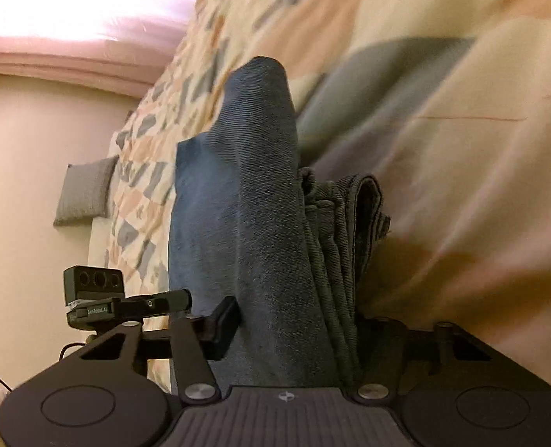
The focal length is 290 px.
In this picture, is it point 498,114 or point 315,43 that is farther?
point 315,43

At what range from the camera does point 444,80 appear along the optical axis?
0.378 ft

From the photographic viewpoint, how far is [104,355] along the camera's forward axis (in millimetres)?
71

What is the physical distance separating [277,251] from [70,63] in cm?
243.3

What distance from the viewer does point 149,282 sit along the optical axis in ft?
2.199

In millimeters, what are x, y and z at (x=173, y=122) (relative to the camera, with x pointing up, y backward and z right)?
(294, -780, -295)

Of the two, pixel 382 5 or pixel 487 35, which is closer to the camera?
pixel 487 35

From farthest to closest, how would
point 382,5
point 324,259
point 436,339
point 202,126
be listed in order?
point 202,126
point 382,5
point 324,259
point 436,339

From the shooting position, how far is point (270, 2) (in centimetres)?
32.9

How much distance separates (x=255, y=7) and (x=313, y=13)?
0.220 m

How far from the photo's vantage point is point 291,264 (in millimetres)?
93

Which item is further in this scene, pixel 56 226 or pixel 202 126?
pixel 56 226

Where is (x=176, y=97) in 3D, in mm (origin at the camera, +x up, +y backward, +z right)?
(383, -796, -300)

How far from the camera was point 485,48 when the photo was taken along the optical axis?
0.094 meters

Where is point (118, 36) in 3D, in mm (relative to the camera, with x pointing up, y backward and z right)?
(1317, -1518, -1100)

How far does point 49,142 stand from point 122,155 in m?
0.793

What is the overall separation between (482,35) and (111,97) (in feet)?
8.262

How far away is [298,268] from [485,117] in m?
0.098

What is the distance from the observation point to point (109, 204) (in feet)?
4.876

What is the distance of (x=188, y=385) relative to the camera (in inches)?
2.26

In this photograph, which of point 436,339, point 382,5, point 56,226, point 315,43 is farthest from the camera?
point 56,226

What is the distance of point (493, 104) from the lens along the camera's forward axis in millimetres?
88

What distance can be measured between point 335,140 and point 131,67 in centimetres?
224.9
